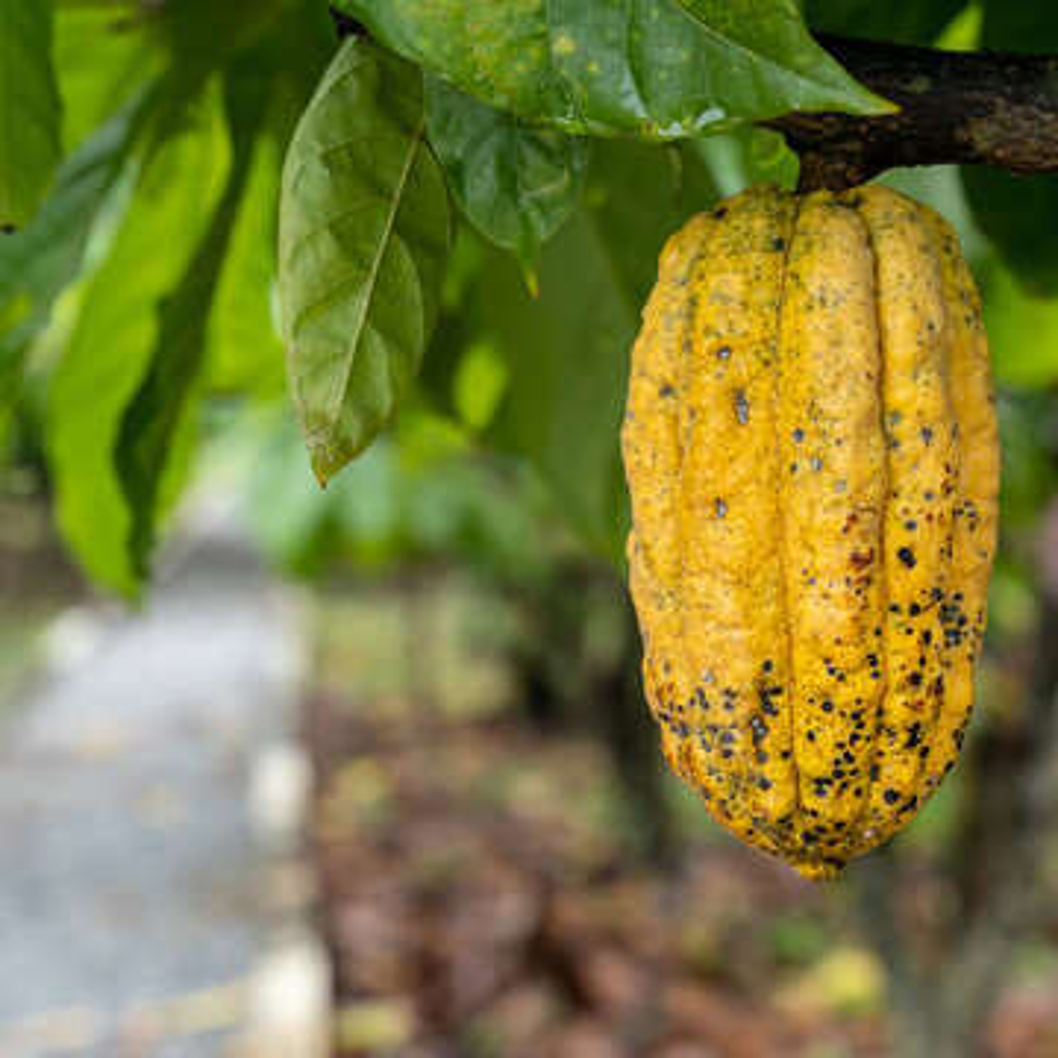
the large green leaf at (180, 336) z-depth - 31.8 in
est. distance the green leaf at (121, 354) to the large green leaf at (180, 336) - 7.5 in
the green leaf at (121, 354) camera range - 39.1 in
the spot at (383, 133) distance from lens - 25.2 in
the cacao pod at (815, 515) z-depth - 23.4 in
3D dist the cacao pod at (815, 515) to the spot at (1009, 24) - 12.6 in
